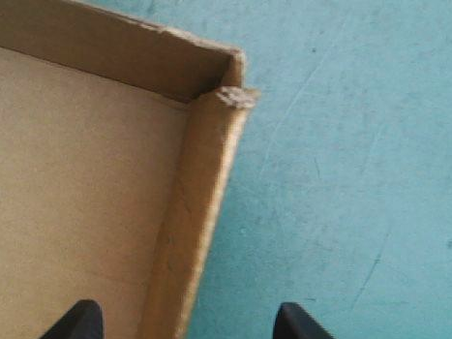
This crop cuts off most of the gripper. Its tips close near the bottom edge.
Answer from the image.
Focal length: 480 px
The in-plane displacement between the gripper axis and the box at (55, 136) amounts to 6 cm left and 3 cm up.
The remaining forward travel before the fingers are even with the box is 12 cm.
